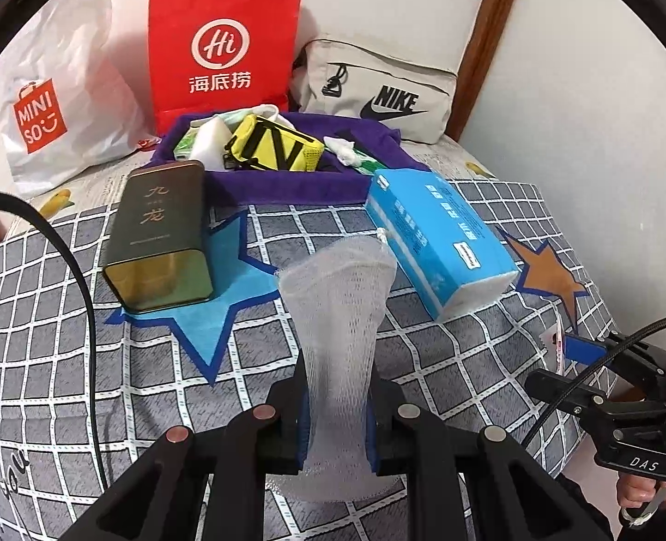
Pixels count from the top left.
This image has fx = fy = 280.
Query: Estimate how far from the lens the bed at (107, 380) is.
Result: Approximately 5.6 inches.
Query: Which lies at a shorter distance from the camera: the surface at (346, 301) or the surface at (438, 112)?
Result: The surface at (346, 301).
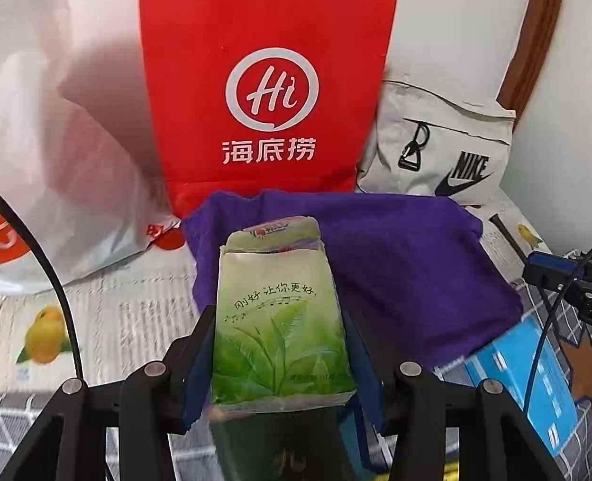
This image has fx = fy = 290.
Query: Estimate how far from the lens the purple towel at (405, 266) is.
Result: Approximately 12.7 inches.
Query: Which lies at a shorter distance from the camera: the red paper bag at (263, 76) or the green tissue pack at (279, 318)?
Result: The green tissue pack.
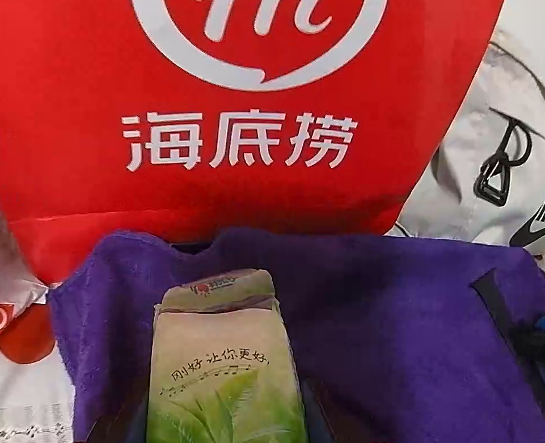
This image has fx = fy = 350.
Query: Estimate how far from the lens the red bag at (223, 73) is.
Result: Approximately 4.5 inches.
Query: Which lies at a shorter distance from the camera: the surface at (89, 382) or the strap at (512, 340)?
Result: The surface at (89, 382).
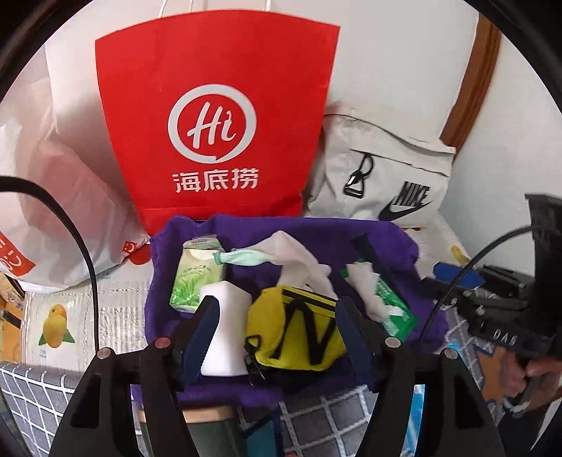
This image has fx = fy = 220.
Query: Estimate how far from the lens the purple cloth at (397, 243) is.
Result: Approximately 11.4 inches.
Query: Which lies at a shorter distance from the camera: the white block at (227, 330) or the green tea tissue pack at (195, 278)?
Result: The white block.
